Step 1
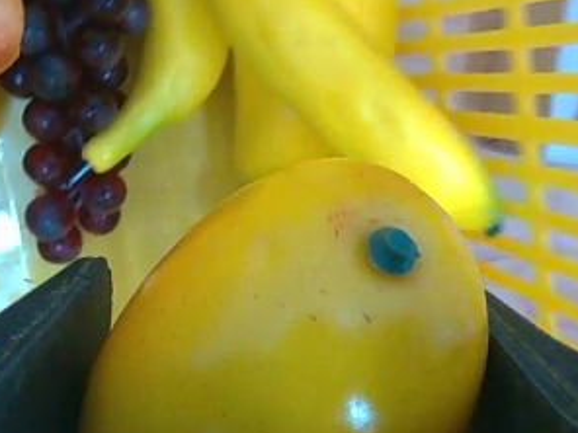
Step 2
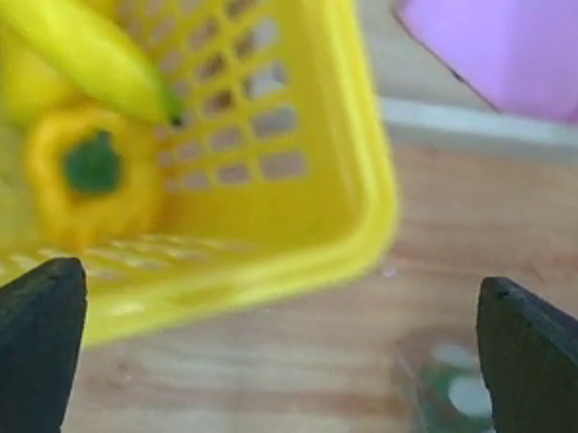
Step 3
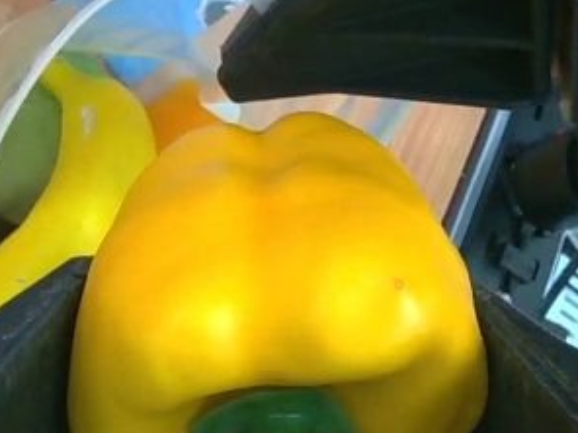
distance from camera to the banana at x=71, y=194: 9.5 in
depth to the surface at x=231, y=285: 4.2 in
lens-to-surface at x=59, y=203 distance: 9.4 in
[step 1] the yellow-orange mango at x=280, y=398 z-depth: 3.9 in
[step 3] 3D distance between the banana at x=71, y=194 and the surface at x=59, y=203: 0.2 in
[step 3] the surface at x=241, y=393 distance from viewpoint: 4.2 in
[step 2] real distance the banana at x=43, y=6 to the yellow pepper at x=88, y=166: 3.0 in
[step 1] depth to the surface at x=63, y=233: 11.8 in
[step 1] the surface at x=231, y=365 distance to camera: 3.9 in
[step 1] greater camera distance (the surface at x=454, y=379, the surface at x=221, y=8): the surface at x=221, y=8
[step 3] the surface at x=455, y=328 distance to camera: 4.3 in
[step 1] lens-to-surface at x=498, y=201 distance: 10.8 in
